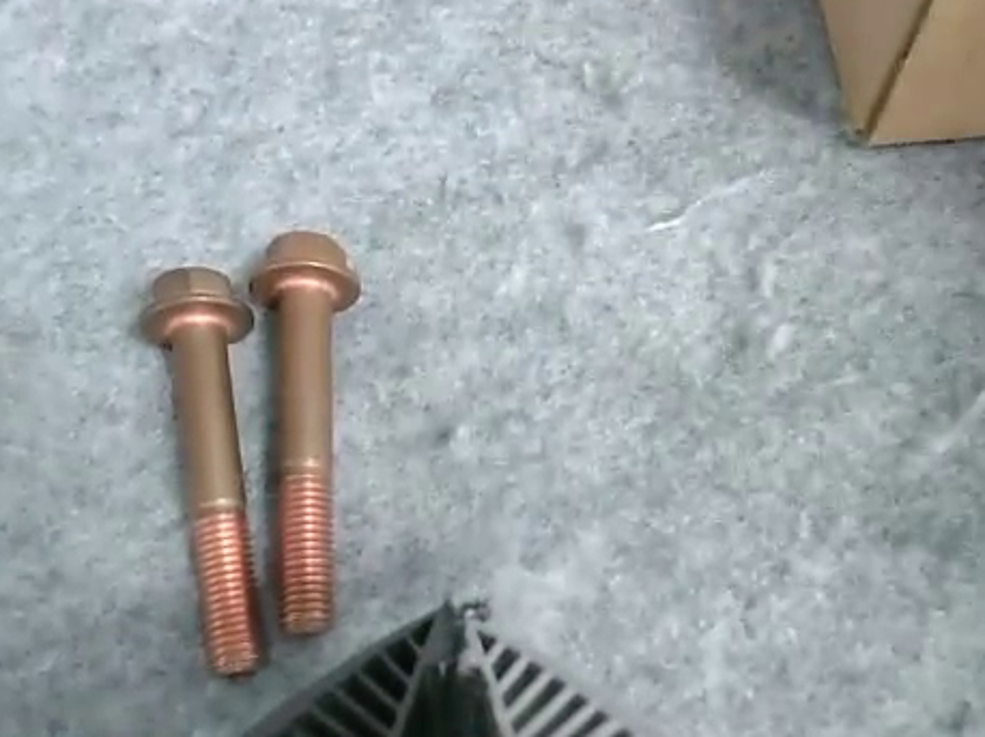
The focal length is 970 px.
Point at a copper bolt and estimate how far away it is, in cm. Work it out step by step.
Location: (194, 319)
Edge pixels: (186, 269), (261, 655)
Span in pixels = sqrt((261 - 186)**2 + (655 - 269)**2) = 393 px
Real span ~ 7.2 cm
Depth = focal length * real span / span in pixels = 970 * 7.2 / 393 = 17.8 cm
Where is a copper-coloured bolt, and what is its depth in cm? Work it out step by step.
Location: (308, 282)
Edge pixels: (306, 233), (306, 632)
Span in pixels = 632 - 233 = 399 px
Real span ~ 7.4 cm
Depth = focal length * real span / span in pixels = 970 * 7.4 / 399 = 18.0 cm
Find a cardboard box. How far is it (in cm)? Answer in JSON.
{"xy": [949, 50], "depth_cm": 17.8}
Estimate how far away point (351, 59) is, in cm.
21.5
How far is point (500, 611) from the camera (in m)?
0.168
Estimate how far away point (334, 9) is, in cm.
22.1
